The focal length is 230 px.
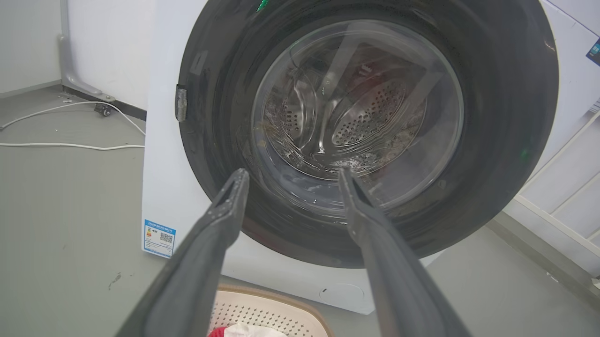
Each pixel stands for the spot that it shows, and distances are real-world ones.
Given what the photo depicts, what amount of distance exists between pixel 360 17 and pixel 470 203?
1.030ft

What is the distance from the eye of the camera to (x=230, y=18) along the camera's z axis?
26.8 centimetres

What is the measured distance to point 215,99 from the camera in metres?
0.32

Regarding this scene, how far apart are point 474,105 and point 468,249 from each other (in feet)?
3.61

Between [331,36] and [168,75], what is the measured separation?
23.9 cm

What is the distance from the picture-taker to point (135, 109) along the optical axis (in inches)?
37.74

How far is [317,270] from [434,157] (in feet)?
1.27

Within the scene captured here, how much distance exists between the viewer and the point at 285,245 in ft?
1.47

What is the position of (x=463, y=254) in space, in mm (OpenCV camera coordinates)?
(753, 434, 1041)

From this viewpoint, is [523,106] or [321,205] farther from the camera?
[321,205]

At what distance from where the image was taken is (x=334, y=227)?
430 mm

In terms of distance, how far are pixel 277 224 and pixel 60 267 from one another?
0.50 meters

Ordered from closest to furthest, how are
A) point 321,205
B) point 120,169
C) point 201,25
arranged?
point 201,25 < point 321,205 < point 120,169

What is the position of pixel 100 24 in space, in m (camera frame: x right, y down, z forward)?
(-0.718, -0.491, 0.788)

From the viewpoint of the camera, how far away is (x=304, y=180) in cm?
44.6

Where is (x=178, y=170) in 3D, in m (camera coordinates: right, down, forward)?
(-0.224, 0.018, 0.423)

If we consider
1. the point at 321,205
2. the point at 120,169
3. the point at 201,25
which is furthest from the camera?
the point at 120,169

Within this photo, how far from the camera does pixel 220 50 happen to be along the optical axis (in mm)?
288

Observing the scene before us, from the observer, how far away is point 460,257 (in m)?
1.01

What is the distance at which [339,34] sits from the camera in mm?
303

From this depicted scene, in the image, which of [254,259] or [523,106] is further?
[254,259]

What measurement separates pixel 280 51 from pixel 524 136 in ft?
1.11

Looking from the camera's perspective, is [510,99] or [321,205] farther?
[321,205]
